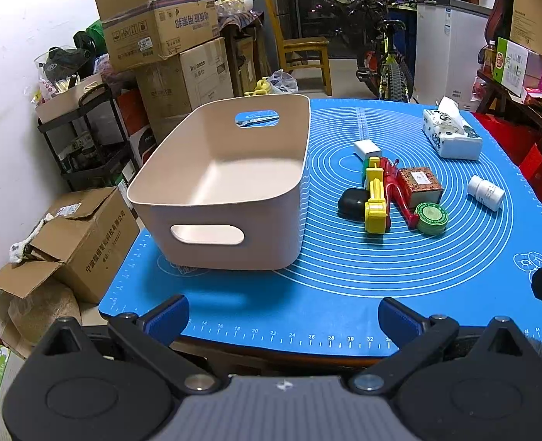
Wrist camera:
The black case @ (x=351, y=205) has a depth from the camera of 0.377 m.
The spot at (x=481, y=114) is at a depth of 1.046 m.
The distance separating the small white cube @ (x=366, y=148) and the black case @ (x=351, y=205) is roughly 0.161 m.
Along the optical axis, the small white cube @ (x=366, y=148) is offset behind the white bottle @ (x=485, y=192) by 0.132 m.
